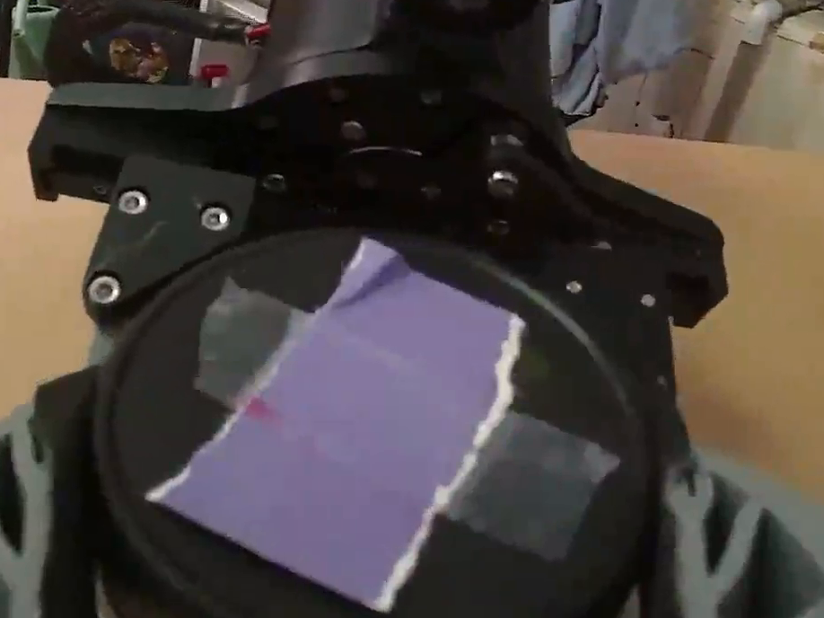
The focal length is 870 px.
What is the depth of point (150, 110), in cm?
17.0
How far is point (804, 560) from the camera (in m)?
0.08
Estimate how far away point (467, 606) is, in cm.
8.6
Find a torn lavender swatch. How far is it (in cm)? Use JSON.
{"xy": [341, 444], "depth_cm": 10.0}
